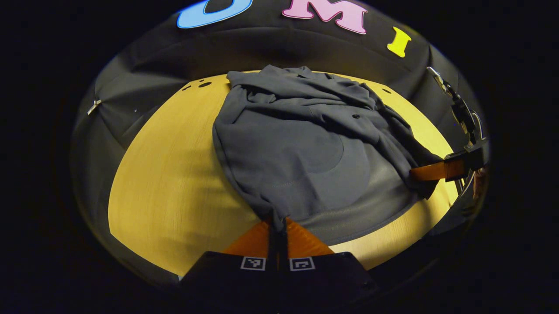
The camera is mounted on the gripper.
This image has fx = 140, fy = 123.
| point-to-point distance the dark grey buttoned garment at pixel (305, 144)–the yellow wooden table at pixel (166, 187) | 22.1 centimeters. |
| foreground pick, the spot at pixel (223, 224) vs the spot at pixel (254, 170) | The spot at pixel (223, 224). |
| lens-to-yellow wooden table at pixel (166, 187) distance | 15.4 centimeters. |
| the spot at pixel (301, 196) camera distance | 14.8 centimeters. |
